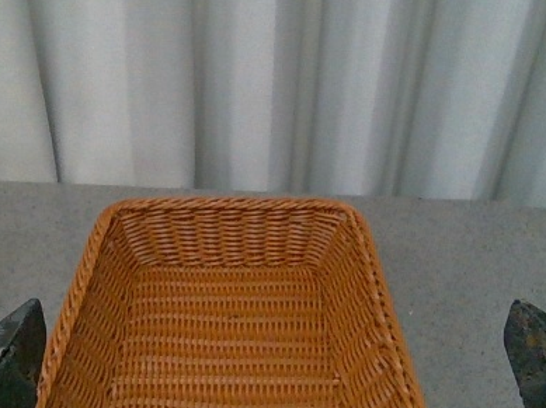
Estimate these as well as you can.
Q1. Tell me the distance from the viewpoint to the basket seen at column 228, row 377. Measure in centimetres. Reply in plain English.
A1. Its depth is about 42.1 cm.

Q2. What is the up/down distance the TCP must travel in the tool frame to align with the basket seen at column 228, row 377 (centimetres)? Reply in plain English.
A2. I'd say 26.5 cm down.

